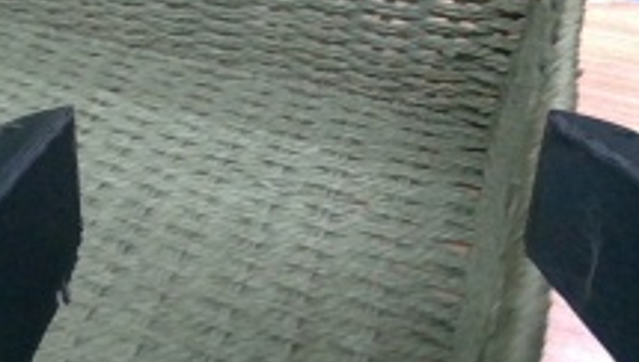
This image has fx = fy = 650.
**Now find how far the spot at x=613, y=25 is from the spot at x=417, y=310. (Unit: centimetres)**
20.7 cm

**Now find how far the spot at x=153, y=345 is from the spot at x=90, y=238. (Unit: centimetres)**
5.7 cm

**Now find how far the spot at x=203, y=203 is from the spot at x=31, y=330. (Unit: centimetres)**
20.2 cm

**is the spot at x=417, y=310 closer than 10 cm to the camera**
no

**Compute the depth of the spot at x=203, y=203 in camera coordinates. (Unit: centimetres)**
28.2 cm

